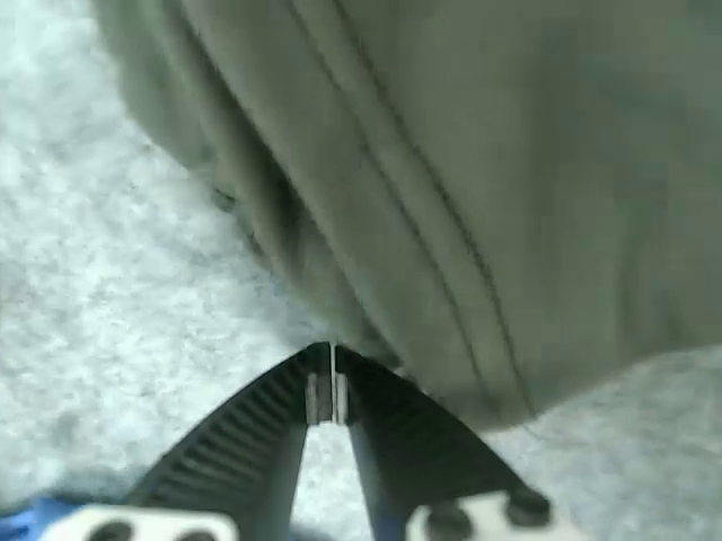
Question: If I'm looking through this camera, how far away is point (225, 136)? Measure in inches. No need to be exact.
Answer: Along the camera's viewing axis, point (225, 136) is 4 inches out.

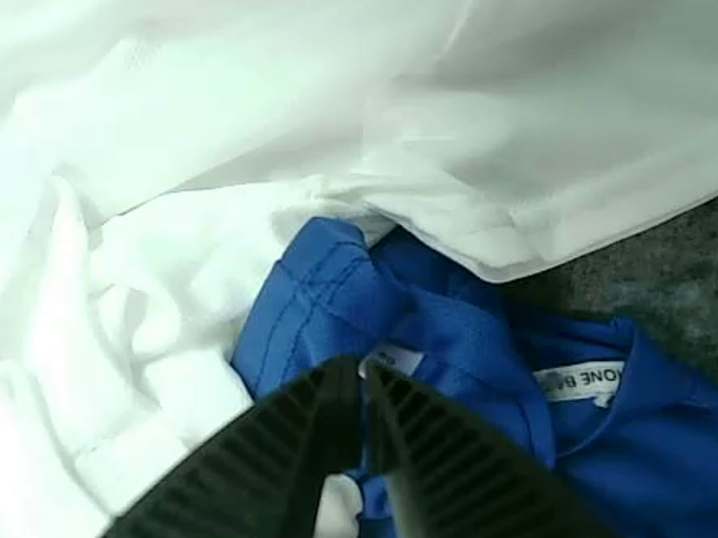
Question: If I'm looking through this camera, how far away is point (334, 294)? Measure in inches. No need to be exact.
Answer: Along the camera's viewing axis, point (334, 294) is 6 inches out.

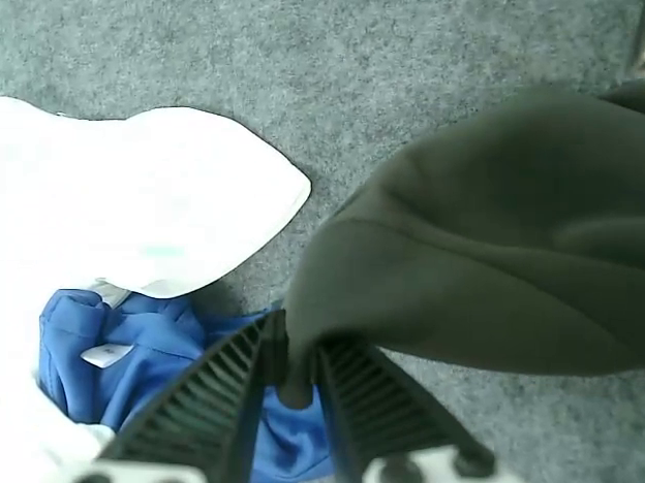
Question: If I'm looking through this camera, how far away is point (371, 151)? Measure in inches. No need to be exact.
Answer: Along the camera's viewing axis, point (371, 151) is 9 inches out.

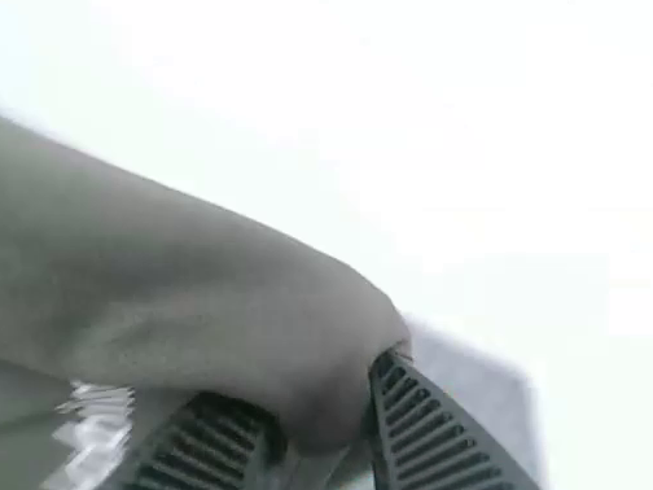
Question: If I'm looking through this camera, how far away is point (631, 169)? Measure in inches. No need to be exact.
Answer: Along the camera's viewing axis, point (631, 169) is 22 inches out.

